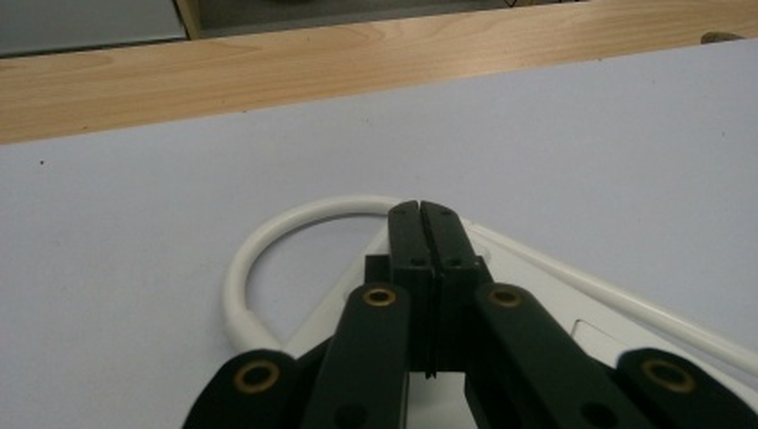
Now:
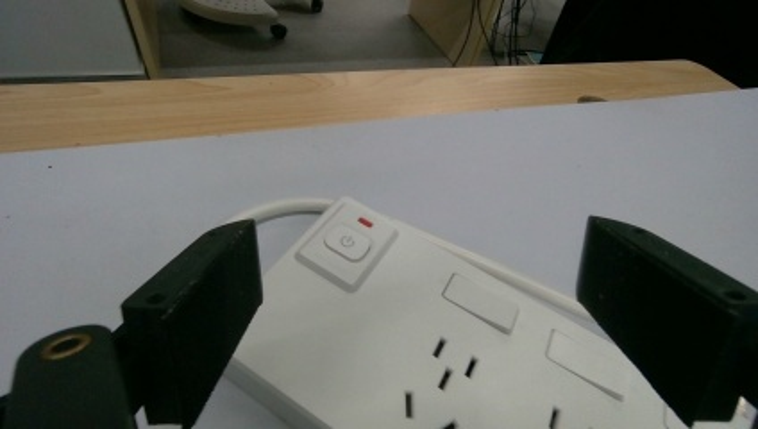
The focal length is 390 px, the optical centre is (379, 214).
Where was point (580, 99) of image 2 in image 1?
[704, 37]
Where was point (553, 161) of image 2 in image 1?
[685, 129]
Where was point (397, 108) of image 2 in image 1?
[465, 62]
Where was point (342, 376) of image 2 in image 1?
out of view
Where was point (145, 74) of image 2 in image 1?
[186, 36]
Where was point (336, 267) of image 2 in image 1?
hidden
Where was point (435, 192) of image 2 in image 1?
[526, 179]
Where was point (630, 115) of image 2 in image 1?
out of view
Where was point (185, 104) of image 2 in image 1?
[207, 71]
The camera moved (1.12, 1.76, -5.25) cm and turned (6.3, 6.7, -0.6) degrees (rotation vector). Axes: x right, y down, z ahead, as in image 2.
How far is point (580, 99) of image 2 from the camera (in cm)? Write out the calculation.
Same point in image 1: (704, 37)
Lens distortion: small
Without the rotation = (704, 37) rotated by (-6.3, -6.7, 0.6) degrees = (624, 101)
Parallax in x = 624 - 580 = 44 px
Pixels from centre = 624 - 379 = 245 px
Depth = (focal length * move right - pixels from centre * move ahead) / parallax = (390 * 1.12 - 245 * (-5.25)) / 44 = (436.8 - (-1286.25)) / 44 = 1723.05 / 44 = 39.2 cm
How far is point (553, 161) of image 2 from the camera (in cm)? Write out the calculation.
Same point in image 1: (685, 129)
Lens distortion: small
Without the rotation = (685, 129) rotated by (-6.3, -6.7, 0.6) degrees = (614, 181)
Parallax in x = 614 - 553 = 61 px
Pixels from centre = 614 - 379 = 235 px
Depth = (focal length * move right - pixels from centre * move ahead) / parallax = (390 * 1.12 - 235 * (-5.25)) / 61 = (436.8 - (-1233.75)) / 61 = 1670.55 / 61 = 27.4 cm
